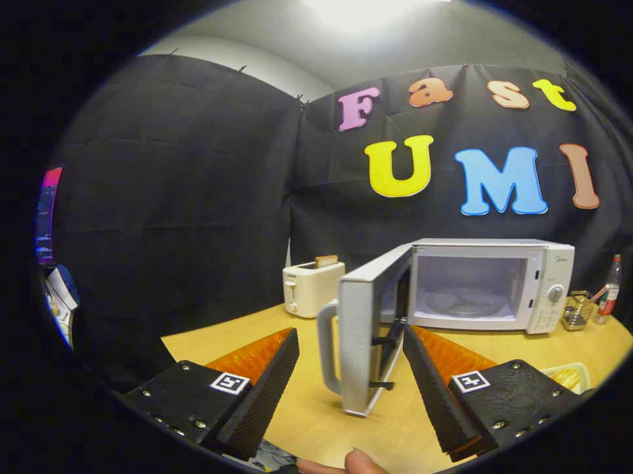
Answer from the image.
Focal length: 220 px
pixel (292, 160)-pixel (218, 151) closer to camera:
Pixel (218, 151).
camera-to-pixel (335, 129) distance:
103.7 cm.
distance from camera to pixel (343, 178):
97.8 cm.
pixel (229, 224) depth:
90.8 cm.
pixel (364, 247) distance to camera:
90.4 cm.
